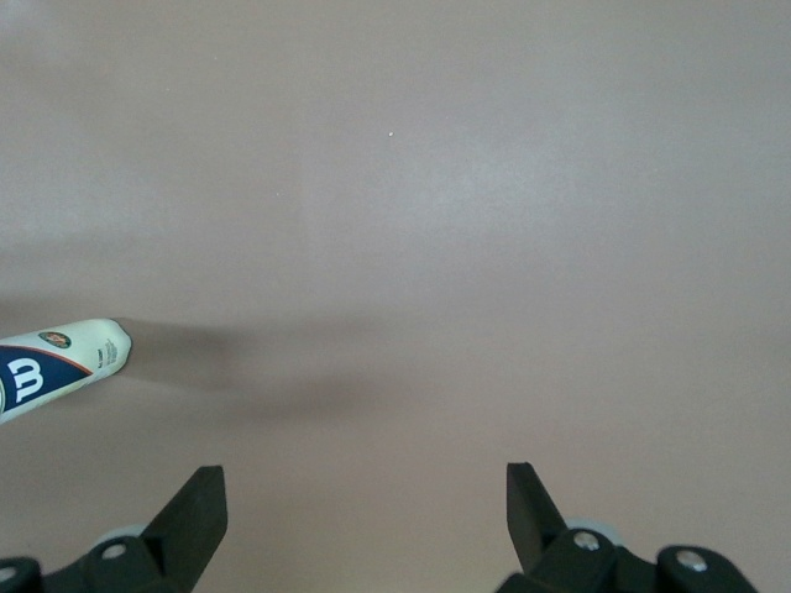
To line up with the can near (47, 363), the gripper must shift left.
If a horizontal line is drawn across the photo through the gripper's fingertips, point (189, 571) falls below it.
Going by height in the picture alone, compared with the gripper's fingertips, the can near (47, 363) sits higher.
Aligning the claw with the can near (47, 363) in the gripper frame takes 32.1 centimetres left and 3.6 centimetres down.
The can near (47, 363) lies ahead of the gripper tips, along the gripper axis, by 28.9 centimetres.
